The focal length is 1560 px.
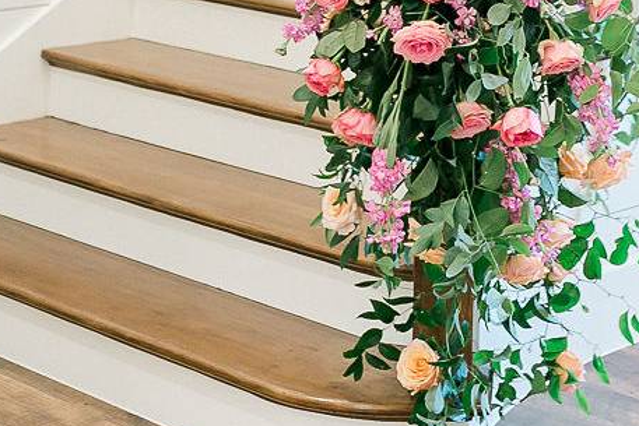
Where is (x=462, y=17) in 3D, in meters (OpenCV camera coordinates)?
(0.21, -0.29, 2.30)

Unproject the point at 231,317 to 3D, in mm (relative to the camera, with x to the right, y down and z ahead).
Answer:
(-172, 205, 3077)

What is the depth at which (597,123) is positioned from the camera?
2430 millimetres

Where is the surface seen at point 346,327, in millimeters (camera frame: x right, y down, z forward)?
(51, 219, 2998)

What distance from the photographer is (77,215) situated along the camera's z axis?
3557mm

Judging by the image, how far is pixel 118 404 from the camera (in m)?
3.12

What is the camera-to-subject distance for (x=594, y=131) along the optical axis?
96.5 inches

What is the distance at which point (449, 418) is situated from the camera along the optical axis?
101 inches

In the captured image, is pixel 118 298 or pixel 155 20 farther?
pixel 155 20

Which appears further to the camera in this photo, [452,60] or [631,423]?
[631,423]

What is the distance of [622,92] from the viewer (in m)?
2.48

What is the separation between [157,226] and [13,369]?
16.6 inches

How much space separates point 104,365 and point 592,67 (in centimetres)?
124

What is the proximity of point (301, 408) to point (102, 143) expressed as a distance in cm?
124

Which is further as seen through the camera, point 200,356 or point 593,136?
point 200,356

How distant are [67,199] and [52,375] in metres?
0.48

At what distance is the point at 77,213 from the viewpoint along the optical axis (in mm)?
3557

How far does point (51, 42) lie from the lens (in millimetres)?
4025

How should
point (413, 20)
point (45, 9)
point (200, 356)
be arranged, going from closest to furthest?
point (413, 20)
point (200, 356)
point (45, 9)

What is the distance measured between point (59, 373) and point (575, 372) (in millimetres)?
1185

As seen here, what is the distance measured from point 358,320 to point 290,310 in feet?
0.63

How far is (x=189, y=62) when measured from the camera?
3.80 m

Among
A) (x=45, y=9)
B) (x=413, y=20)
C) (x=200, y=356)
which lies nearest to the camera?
(x=413, y=20)
